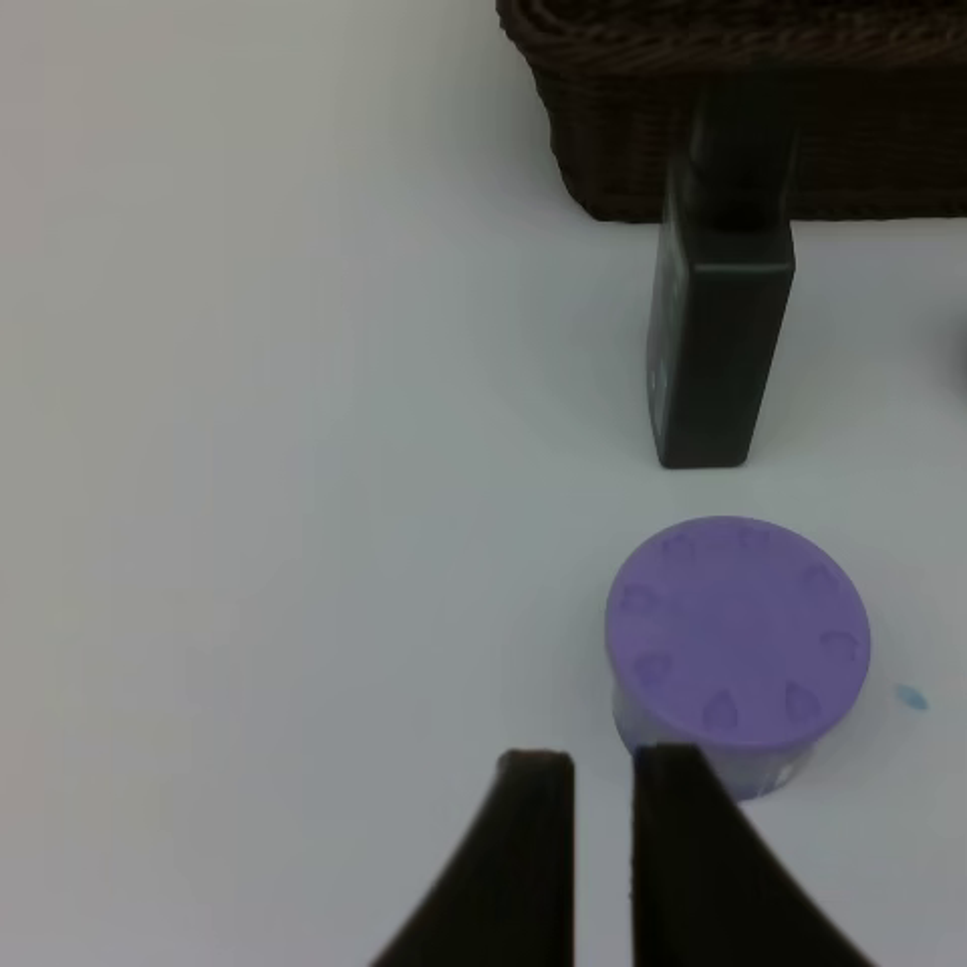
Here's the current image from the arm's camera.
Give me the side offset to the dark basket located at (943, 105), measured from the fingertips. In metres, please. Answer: right: 0.139 m
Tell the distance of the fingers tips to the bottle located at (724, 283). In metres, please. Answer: approximately 0.267 m
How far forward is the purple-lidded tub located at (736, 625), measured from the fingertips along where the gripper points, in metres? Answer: approximately 0.206 m
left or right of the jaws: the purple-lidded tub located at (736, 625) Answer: right
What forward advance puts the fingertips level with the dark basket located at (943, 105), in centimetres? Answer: approximately 38.0 cm
